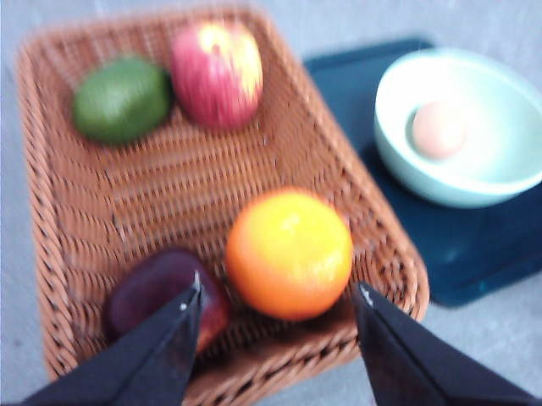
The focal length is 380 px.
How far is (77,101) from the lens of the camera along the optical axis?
27.0 cm

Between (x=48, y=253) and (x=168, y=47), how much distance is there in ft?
0.672

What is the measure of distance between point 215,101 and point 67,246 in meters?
0.139

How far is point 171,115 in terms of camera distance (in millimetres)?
332

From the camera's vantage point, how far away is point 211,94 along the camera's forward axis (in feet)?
0.917

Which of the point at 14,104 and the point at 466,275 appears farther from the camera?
the point at 14,104

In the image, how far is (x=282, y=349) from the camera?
0.653 feet

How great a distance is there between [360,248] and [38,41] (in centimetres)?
28.3

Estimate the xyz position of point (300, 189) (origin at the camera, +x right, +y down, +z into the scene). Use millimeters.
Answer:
(14, -10, 289)

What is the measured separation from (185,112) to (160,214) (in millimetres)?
85

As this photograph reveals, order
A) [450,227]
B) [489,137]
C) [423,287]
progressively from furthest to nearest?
[489,137], [450,227], [423,287]

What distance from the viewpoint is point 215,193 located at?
29.6 cm

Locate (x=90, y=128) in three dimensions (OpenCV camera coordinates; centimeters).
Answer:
(-13.6, -5.2, 27.4)

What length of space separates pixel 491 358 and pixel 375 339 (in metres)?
0.209

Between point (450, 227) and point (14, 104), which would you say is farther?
point (14, 104)

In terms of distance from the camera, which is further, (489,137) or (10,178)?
(489,137)

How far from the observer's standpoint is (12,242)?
0.274 meters

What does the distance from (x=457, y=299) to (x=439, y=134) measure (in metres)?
0.139

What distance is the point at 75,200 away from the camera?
0.244 metres

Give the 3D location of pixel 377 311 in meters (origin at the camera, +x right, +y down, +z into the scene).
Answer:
(0.026, 0.030, 0.104)

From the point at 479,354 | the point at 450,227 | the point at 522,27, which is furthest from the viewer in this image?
the point at 522,27

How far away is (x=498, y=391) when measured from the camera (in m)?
0.071

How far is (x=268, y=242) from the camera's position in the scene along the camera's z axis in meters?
0.212
